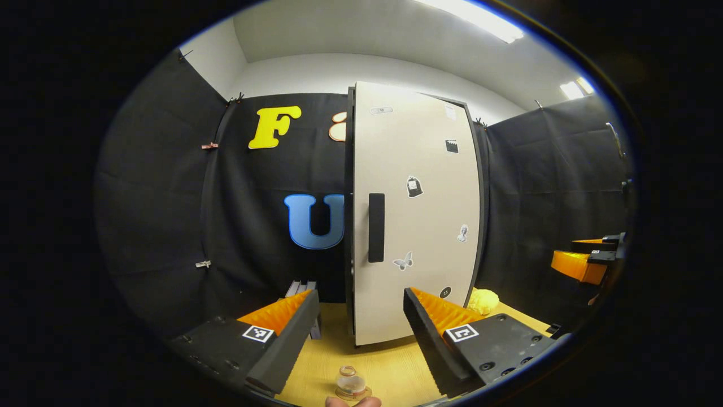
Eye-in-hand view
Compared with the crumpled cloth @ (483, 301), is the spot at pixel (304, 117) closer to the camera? No.
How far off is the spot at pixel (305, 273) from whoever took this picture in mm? 847 mm.
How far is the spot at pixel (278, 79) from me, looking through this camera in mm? 850 mm.
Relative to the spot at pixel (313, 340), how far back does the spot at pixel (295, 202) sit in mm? 335 mm.
